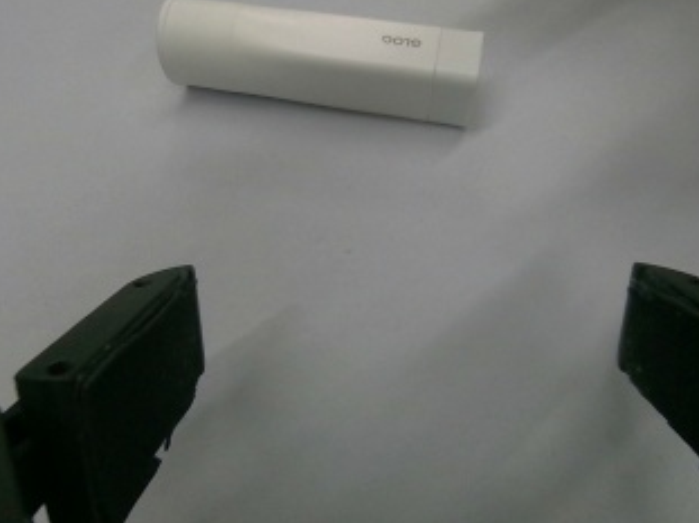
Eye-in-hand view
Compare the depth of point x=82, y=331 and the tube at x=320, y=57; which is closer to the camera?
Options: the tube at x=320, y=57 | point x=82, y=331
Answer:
point x=82, y=331
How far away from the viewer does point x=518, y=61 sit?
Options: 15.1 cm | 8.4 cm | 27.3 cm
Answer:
15.1 cm
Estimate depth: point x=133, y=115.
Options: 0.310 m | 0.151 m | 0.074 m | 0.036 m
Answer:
0.151 m
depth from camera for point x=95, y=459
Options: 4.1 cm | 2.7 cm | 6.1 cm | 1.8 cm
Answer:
6.1 cm
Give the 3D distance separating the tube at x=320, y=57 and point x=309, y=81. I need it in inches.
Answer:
0.3 in
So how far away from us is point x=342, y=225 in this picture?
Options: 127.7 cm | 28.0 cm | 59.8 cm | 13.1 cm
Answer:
13.1 cm
